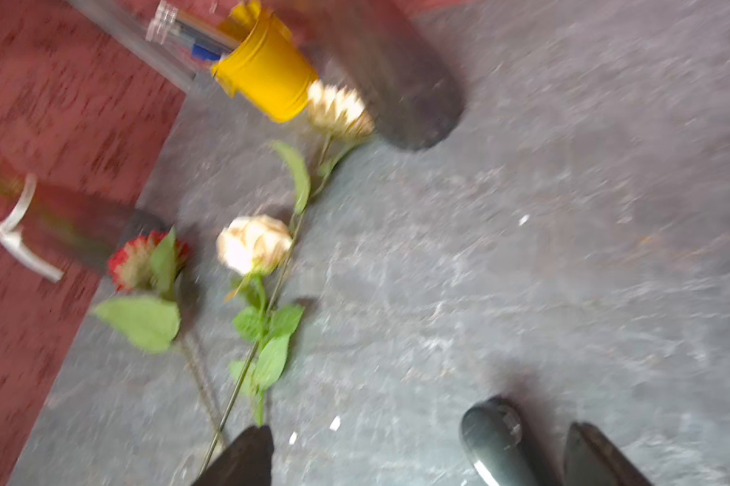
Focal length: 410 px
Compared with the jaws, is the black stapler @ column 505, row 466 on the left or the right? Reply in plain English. I'm going with right.
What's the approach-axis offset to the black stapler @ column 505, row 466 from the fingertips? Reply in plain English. About 9.6 cm, forward only.
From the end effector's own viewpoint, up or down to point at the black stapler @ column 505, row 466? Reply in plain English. Shift down, then it points at the black stapler @ column 505, row 466.
